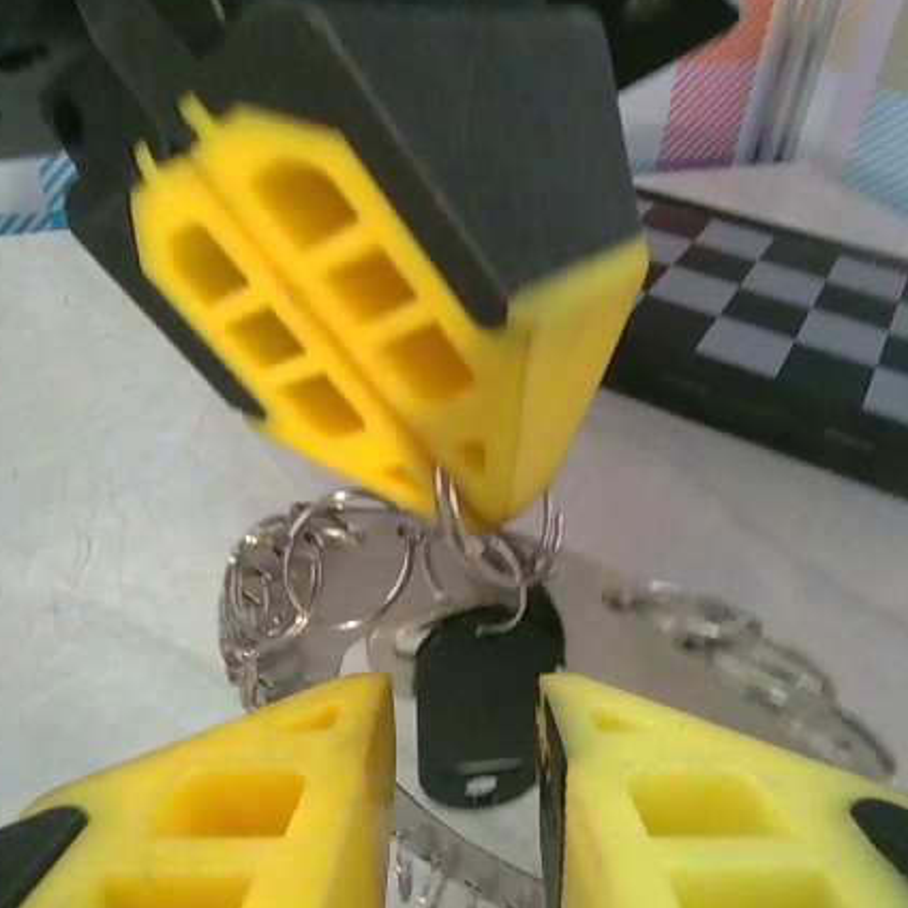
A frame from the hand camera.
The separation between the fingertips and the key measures 2.8 cm.
